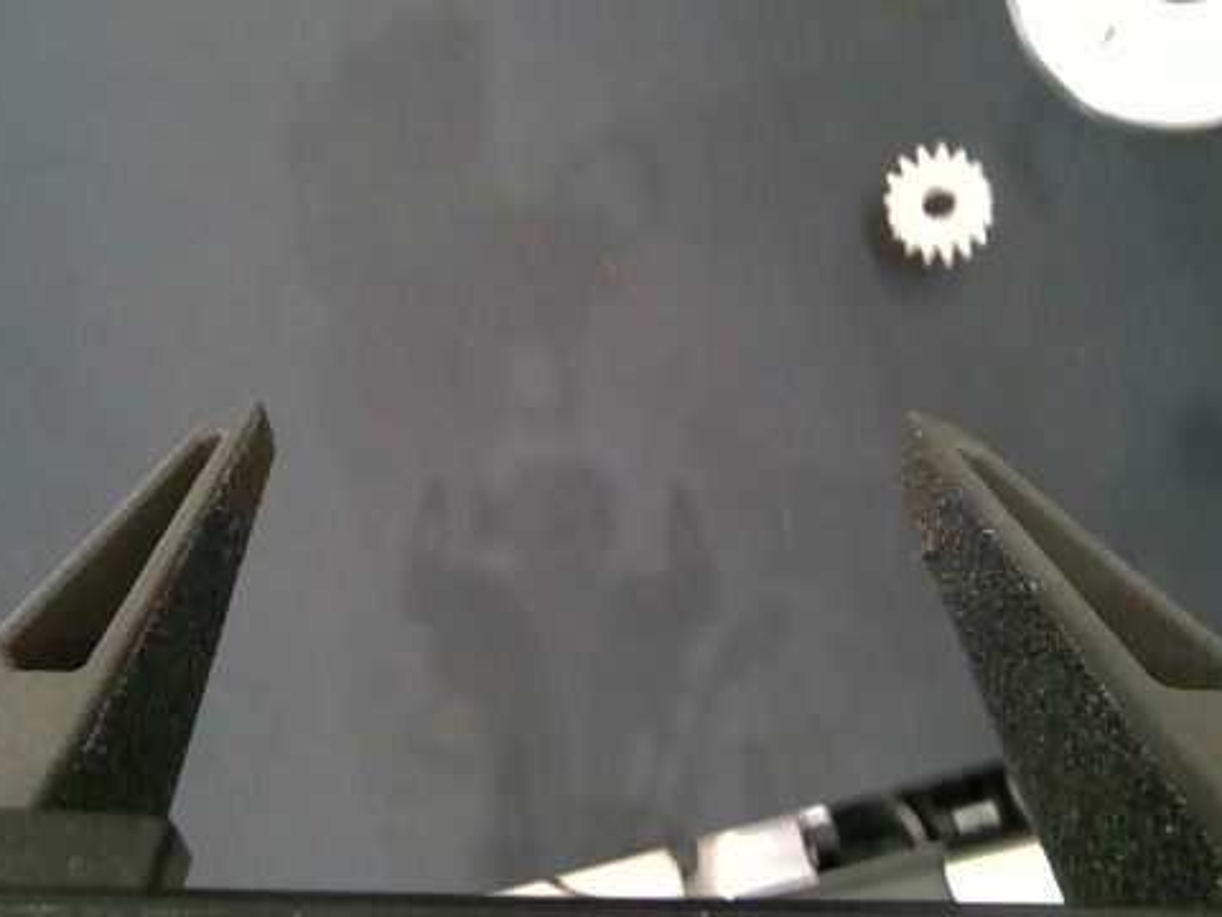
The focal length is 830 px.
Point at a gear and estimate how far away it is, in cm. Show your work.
Location: (940, 202)
Edges: (938, 143), (938, 258)
Size in pixels = 258 - 143 = 115 px
Real size ≈ 4.6 cm
Depth = focal length * real size / size in pixels = 830 * 4.6 / 115 = 33.2 cm
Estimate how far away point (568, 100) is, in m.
0.353
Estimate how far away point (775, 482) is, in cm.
35.4
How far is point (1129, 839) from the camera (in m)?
0.075
